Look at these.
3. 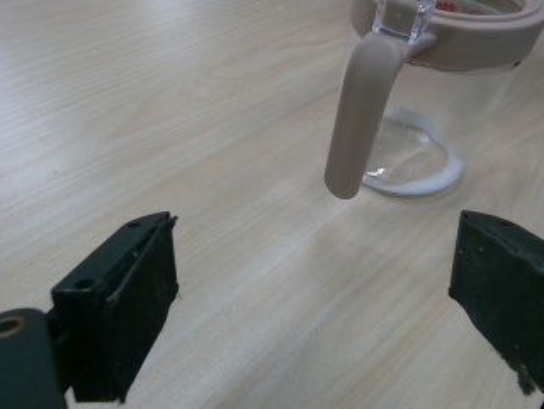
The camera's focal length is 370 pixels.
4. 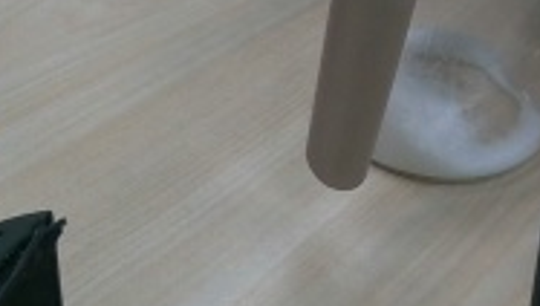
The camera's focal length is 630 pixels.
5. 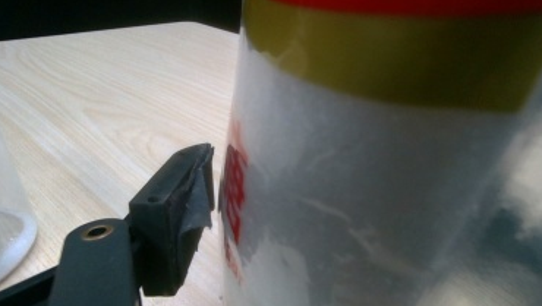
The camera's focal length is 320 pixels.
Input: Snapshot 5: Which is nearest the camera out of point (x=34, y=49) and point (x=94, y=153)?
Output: point (x=94, y=153)
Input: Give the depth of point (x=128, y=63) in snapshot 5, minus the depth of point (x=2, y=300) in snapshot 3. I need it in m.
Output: 0.273
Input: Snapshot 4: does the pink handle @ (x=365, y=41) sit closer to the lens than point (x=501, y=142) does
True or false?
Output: True.
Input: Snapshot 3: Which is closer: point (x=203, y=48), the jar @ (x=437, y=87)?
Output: jar @ (x=437, y=87)
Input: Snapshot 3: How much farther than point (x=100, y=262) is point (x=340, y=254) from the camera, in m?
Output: 0.104
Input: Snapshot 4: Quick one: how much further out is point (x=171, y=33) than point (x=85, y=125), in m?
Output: 0.040
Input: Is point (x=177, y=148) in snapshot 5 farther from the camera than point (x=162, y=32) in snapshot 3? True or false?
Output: False.
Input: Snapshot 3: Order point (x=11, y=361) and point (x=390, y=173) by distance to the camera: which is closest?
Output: point (x=11, y=361)
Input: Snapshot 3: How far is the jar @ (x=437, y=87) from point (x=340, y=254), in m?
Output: 0.086
